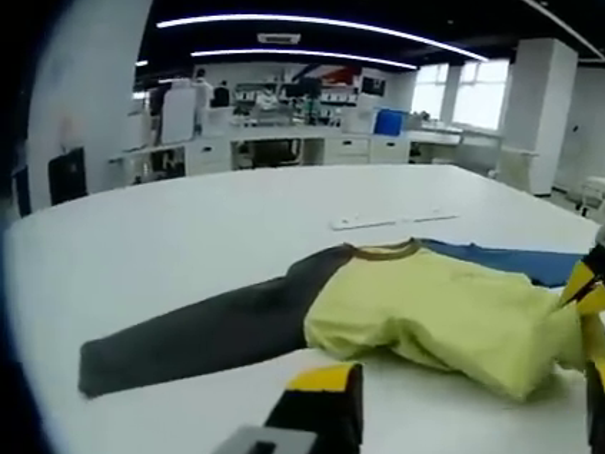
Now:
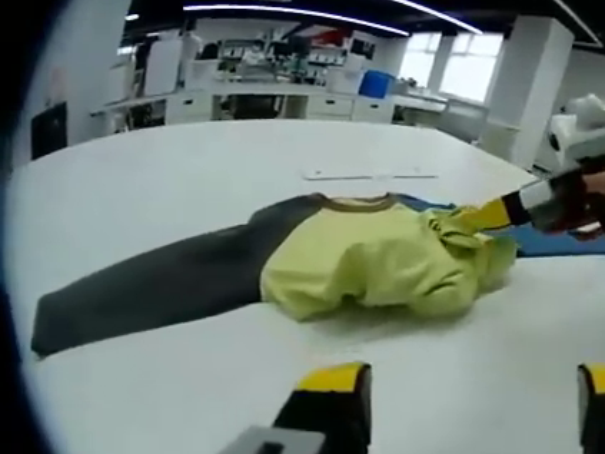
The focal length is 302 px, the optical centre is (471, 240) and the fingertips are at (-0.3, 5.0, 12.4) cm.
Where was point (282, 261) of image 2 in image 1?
[322, 310]
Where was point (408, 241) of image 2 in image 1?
[436, 285]
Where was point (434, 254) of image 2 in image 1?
[462, 296]
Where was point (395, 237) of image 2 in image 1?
[424, 281]
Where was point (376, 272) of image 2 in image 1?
[410, 318]
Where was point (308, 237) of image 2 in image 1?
[343, 286]
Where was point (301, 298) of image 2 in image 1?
[344, 344]
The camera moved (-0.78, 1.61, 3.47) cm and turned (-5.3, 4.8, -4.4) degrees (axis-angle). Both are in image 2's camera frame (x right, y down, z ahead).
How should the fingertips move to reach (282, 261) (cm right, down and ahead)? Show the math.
Match in image 1: (322, 310)
Lens distortion: too large to triangulate
Depth ≈ 25.5 cm
Right of the camera ≈ -18.6 cm
Down from the camera ≈ 2.0 cm
From the fingertips = (right, down, depth) - fingertips = (-18.6, 2.0, 25.5) - (-0.3, 5.0, 12.4) = (-18.3, -3.0, 13.1) cm
Would closing now pinch that exact spot? no
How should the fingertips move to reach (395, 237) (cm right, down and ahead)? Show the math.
Match in image 1: (424, 281)
Lens distortion: too large to triangulate
Depth ≈ 25.2 cm
Right of the camera ≈ -6.5 cm
Down from the camera ≈ -0.3 cm
From the fingertips = (right, down, depth) - fingertips = (-6.5, -0.3, 25.2) - (-0.3, 5.0, 12.4) = (-6.2, -5.3, 12.8) cm
Would closing now pinch that exact spot? no
